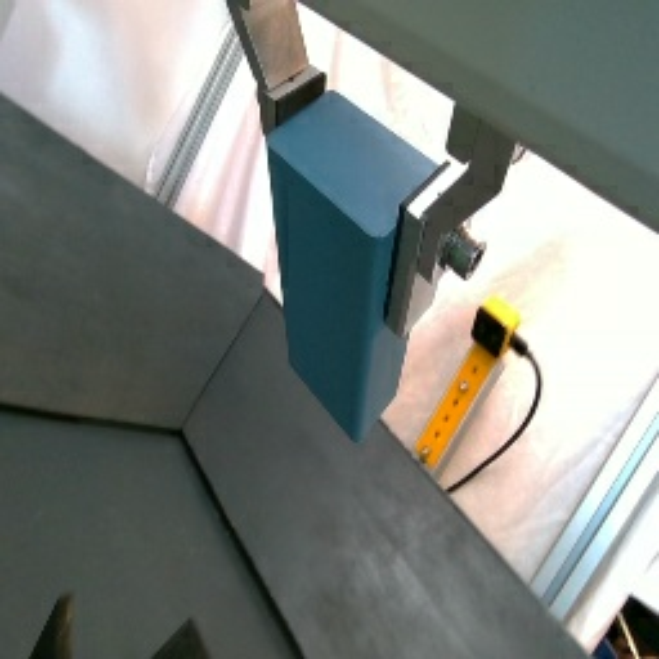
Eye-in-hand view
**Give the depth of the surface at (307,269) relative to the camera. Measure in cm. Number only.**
13.9

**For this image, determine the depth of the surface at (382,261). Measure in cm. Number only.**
11.2

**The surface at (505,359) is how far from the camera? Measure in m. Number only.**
0.545

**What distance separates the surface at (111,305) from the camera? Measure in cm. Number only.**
42.4

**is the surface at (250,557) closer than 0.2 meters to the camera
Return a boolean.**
False

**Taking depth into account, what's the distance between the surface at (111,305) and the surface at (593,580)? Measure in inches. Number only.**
21.6

